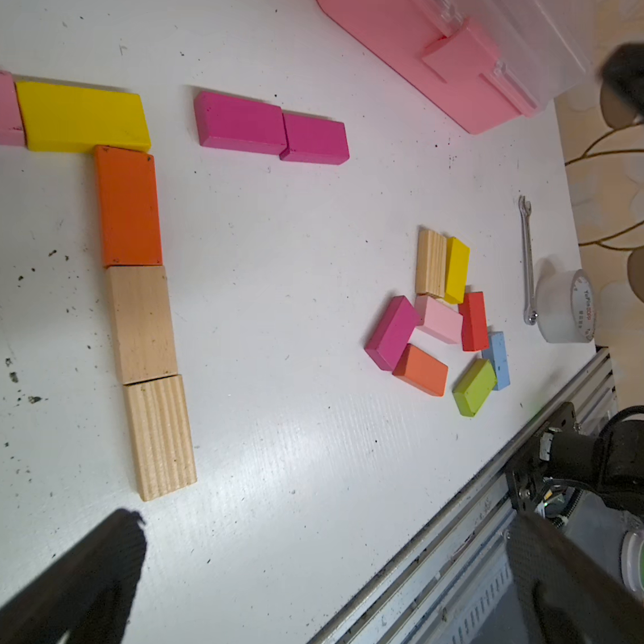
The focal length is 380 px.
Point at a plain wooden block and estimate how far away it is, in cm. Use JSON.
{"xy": [139, 302], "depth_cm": 20.9}
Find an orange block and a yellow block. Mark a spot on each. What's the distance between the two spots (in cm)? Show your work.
Orange block: at (124, 170), depth ≈ 20.9 cm
Yellow block: at (75, 118), depth ≈ 19.7 cm
Offset across the image ≈ 2.8 cm
Depth offset = 20.9 - 19.7 = 1.2 cm
Distance = √(offset across the image² + depth offset²) = √(2.8² + 1.2²) = 3.0 cm
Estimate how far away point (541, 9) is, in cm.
30.6
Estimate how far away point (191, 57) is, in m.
0.252
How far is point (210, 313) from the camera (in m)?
0.247
